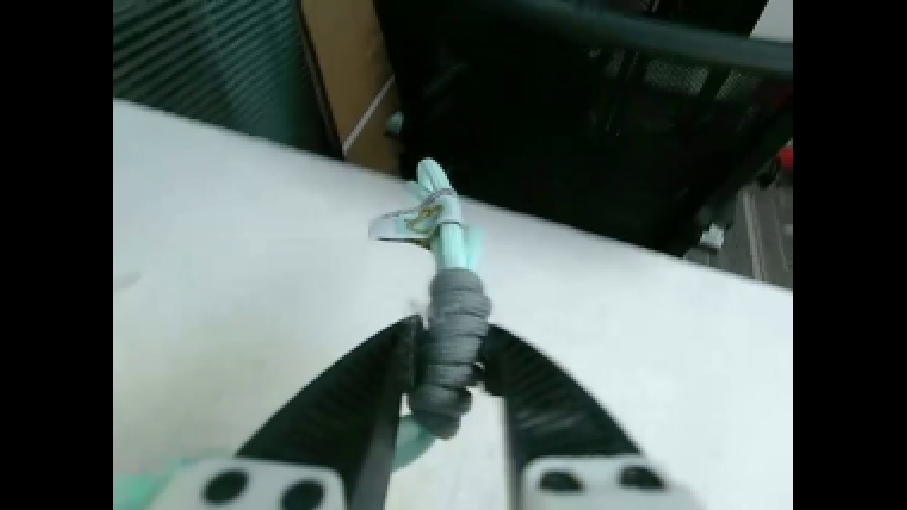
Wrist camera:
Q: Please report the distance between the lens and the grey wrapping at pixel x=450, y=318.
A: 0.138 m
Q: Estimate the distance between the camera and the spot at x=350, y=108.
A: 1.302 m
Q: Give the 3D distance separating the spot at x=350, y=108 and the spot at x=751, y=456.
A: 1.215 m
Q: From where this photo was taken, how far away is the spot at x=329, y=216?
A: 0.459 m
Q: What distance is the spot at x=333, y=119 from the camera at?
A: 1.222 m
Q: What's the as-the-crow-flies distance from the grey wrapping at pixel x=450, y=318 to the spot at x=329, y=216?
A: 0.349 m
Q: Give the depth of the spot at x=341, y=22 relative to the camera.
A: 1.203 m
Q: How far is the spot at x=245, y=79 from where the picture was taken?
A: 1.070 m
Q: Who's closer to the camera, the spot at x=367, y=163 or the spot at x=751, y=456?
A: The spot at x=751, y=456
